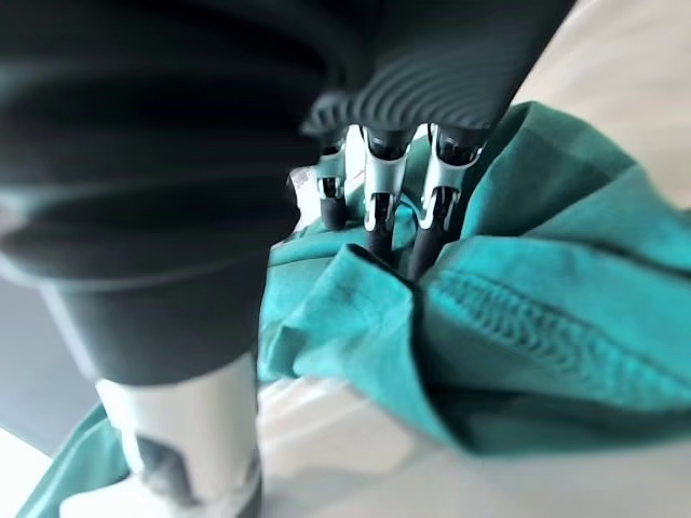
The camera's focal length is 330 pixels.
### Depth to the surface at x=326, y=124, please. [cm] Leave out the unit.
8.2

### the surface at x=339, y=280 further from lens than the teal cloth at x=540, y=303
Yes or no?
Yes.

### Let me know whether the surface at x=612, y=474 is farther from the camera than 3.3 cm. Yes or no?
Yes.

### What is the distance between the camera and the surface at x=592, y=302 (cm)? Leave out the unit.
8.6

### Measure the straight-line distance from the teal cloth at x=540, y=303 to the surface at x=612, y=474. [cm] Leave out the unit.
4.3

### Less than 21 cm from the camera: is that where the surface at x=627, y=294 is? Yes or no?
Yes.

### Camera distance of the surface at x=471, y=83 (cm)? Leave out the unit.
7.1

### Could you estimate how far the surface at x=556, y=488 is from the camera (cm)? Leave out the unit.
8.1

